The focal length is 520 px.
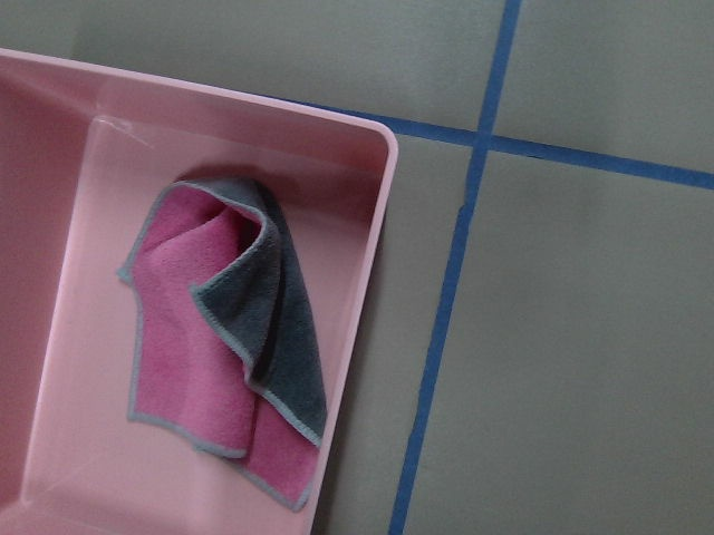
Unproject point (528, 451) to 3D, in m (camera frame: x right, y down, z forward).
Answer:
(0.116, 0.127, 0.352)

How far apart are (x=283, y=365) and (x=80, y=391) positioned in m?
0.161

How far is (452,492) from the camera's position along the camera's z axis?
359 millimetres

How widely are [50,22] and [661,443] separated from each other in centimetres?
52.3

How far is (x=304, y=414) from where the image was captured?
349 mm

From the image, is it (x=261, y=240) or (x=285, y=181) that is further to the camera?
(x=285, y=181)

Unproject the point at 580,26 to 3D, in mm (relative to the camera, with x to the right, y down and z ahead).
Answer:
(146, -158, 338)

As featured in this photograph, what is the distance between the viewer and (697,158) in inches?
13.12

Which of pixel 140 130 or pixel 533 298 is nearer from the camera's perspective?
pixel 533 298

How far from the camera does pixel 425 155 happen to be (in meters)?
0.353

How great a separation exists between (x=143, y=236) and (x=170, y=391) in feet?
0.370

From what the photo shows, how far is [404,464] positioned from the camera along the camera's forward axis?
36.2cm

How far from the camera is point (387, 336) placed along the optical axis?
361mm

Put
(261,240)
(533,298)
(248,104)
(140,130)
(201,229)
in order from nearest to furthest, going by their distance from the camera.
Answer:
(248,104), (261,240), (201,229), (533,298), (140,130)

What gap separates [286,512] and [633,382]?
25.6 cm

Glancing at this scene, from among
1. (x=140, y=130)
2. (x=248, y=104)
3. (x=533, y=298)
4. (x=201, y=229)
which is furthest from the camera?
(x=140, y=130)

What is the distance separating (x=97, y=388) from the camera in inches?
15.05

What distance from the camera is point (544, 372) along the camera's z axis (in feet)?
1.146

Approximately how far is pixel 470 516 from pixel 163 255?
0.274 meters

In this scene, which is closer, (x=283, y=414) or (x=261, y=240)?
(x=261, y=240)

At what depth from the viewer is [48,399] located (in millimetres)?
388

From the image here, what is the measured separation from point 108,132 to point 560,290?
0.338 m

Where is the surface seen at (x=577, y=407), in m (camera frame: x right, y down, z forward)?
(0.148, 0.096, 0.348)
